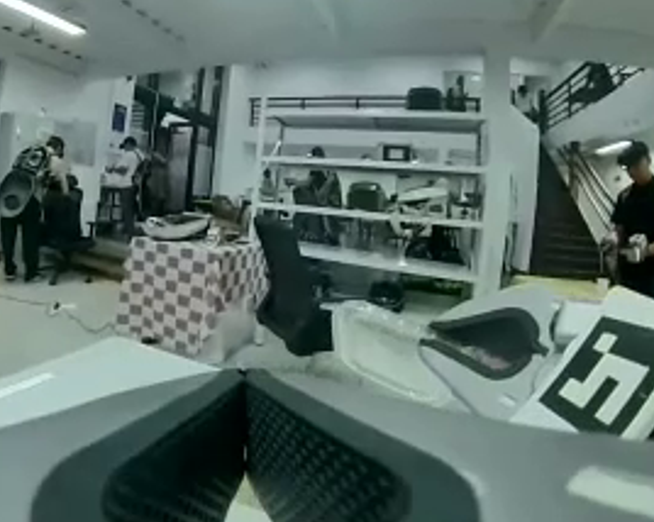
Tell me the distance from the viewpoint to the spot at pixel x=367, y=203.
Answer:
~3357 mm.
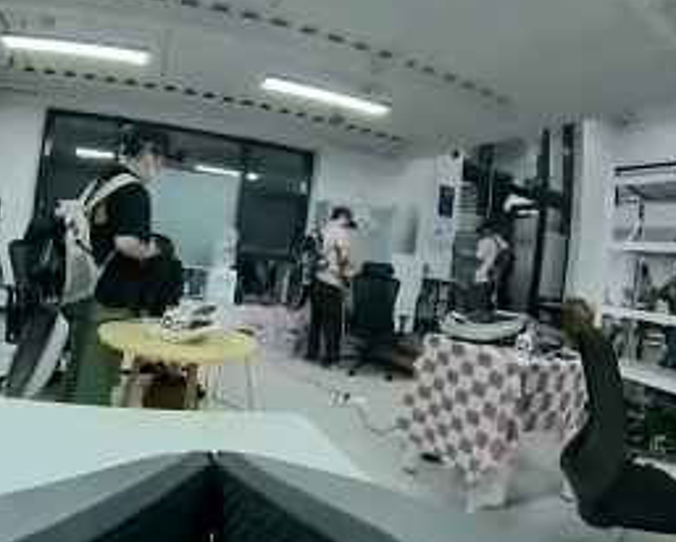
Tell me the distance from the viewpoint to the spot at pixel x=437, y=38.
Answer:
~3076 mm.
